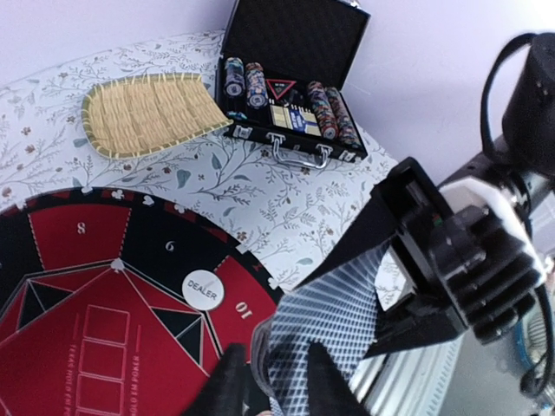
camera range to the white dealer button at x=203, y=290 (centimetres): 31.8
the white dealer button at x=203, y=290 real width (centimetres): 4.9
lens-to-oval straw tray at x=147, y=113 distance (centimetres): 41.2
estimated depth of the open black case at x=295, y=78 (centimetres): 61.4
